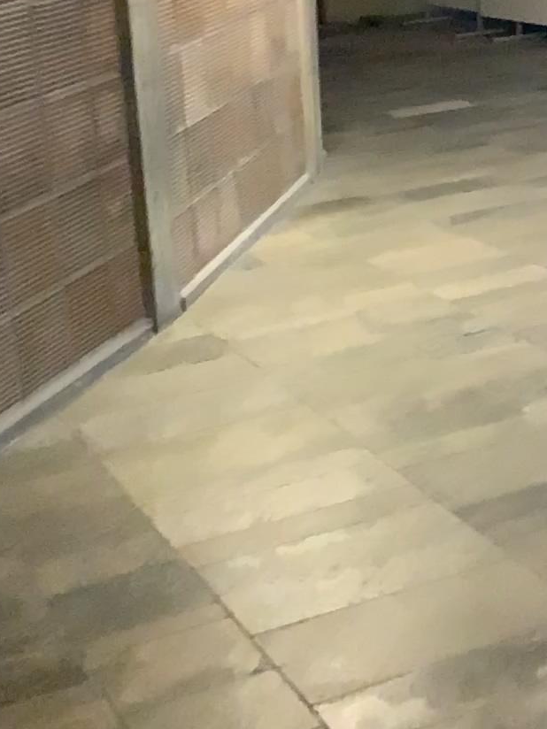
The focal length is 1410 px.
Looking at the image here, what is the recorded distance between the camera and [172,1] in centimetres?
445

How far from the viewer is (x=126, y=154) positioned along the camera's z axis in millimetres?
4139

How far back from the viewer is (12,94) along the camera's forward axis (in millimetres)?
3548

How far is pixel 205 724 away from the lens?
8.05 feet

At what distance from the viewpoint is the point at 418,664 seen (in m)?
2.58

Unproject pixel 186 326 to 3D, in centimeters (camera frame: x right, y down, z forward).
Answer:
(-27, -12, 436)

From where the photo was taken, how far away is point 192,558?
3010 mm

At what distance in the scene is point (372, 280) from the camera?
15.3 ft

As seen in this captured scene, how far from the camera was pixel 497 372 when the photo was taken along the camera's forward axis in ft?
12.7

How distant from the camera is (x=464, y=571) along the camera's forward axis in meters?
2.89
